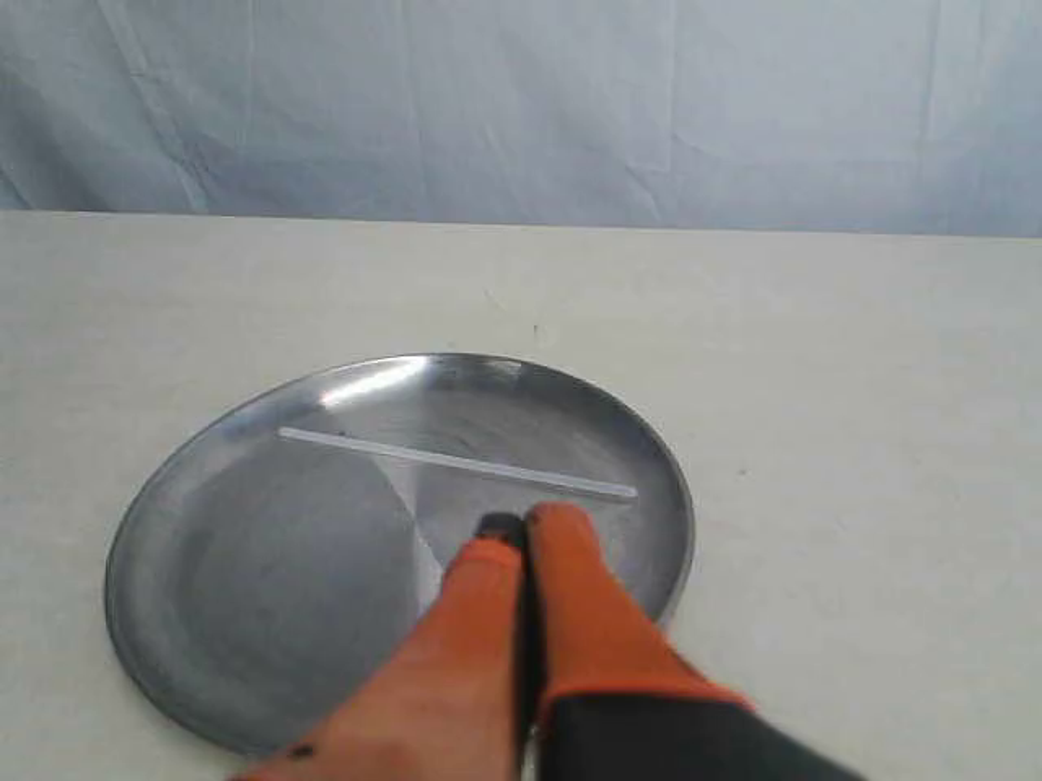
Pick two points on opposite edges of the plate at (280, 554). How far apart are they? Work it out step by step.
Real span ≈ 26.6 cm
Edge pixels: (108, 625), (659, 438)
Apparent span = √((659 − 108)² + (625 − 438)²) = 582 px
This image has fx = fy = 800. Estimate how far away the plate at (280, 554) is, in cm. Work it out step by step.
Depth = focal length × real span ÷ apparent span = 800 × 26.6 ÷ 582 = 36.6 cm
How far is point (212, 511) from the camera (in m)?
0.392
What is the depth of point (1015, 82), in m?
0.694
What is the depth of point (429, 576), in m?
0.355
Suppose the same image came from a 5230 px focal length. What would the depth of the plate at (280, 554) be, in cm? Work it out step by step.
Depth = focal length × real span ÷ apparent span = 5230 × 26.6 ÷ 582 = 239.0 cm
